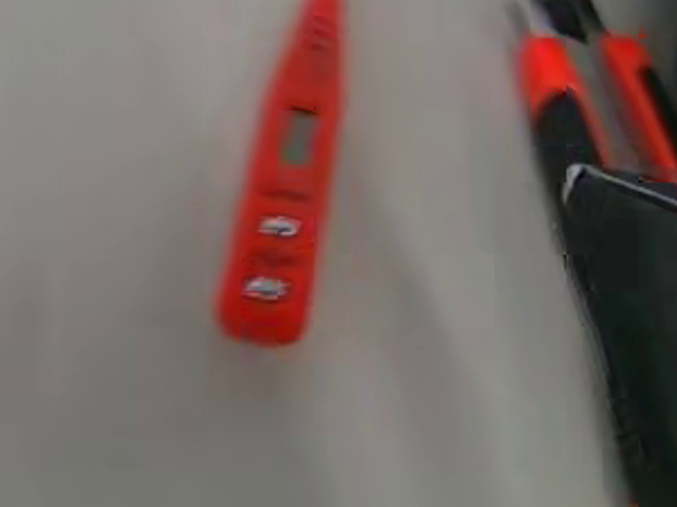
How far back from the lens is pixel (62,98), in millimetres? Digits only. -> 186
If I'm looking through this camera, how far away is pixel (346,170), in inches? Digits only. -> 7.4
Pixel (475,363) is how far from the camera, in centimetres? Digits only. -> 17.5
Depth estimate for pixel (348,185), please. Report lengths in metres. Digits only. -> 0.187
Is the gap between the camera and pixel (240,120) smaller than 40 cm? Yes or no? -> Yes
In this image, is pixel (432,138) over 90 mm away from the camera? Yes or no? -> Yes
